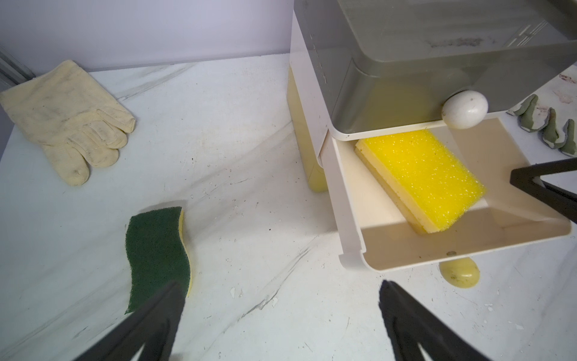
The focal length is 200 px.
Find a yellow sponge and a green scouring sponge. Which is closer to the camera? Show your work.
Yellow sponge: at (427, 182), depth ≈ 20.3 cm
Green scouring sponge: at (157, 253), depth ≈ 25.7 cm
Comparison: 20.3 < 25.7
Closer: yellow sponge
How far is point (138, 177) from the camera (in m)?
0.321
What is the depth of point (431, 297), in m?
0.271
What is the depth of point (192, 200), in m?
0.310
